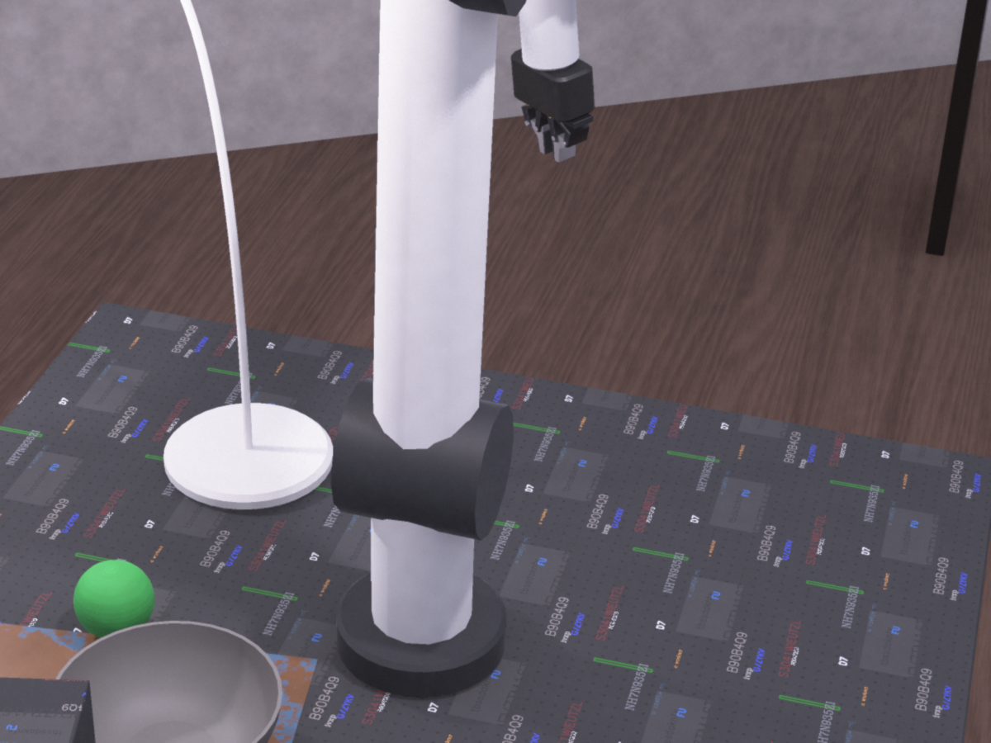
In camera coordinates, the ball at pixel (113, 598) has a depth of 1.7 metres.
In terms of distance to the camera, between the surface at (349, 636) and the surface at (101, 245) the larger belongs to the surface at (101, 245).
The z-distance from the camera to the surface at (740, 486) is 2.0 metres.
The surface at (392, 561) sits 1.7 metres from the camera.
